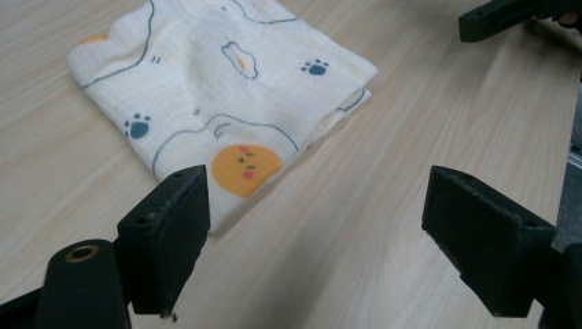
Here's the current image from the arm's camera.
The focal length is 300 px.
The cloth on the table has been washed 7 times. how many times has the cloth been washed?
7 times
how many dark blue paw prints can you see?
There are two paw prints visible.
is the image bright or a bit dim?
It's a bit dim, with soft shadows on the table.
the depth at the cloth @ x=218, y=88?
17.5 centimeters
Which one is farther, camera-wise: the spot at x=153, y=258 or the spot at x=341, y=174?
the spot at x=341, y=174
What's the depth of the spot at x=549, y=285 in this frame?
6.4 centimeters
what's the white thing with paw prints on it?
a folded cloth
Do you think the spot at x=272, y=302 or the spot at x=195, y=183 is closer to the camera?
the spot at x=195, y=183
